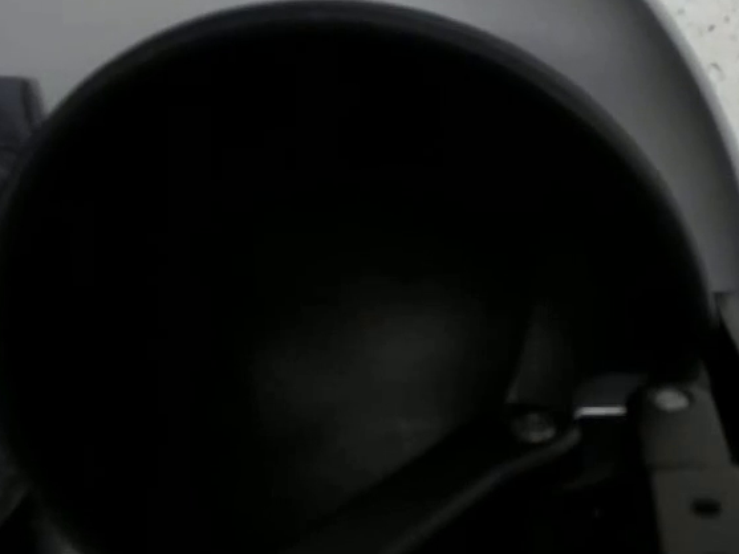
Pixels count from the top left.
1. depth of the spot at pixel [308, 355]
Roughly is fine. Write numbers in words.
two hundred three millimetres
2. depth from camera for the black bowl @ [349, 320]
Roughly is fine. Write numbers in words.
two hundred three millimetres
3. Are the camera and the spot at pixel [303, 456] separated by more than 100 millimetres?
yep
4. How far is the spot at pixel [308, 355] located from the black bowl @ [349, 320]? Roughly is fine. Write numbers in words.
eleven millimetres
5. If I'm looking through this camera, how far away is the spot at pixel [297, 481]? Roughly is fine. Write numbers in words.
two hundred two millimetres
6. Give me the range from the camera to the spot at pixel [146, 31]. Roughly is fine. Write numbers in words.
two hundred eleven millimetres
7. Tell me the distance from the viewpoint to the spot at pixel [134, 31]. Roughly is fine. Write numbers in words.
two hundred eleven millimetres
